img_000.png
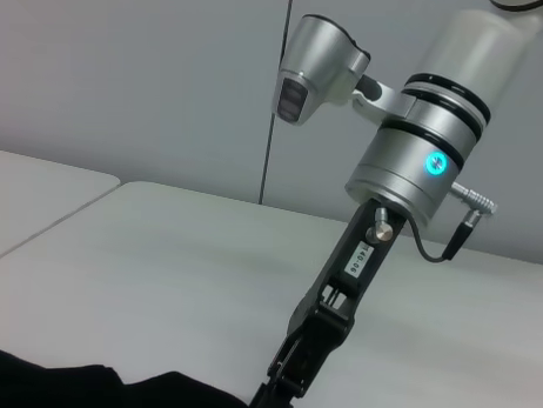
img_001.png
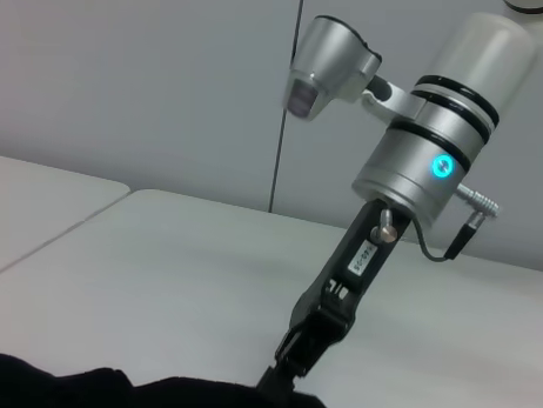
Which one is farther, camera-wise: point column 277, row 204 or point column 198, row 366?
Point column 277, row 204
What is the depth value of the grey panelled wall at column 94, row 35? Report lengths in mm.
860 millimetres
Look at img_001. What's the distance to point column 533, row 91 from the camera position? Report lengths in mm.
779 millimetres
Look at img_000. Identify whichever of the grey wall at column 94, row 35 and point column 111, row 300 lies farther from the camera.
The grey wall at column 94, row 35
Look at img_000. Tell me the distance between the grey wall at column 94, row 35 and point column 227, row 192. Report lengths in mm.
248 millimetres
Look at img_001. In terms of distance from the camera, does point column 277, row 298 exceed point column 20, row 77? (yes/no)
No
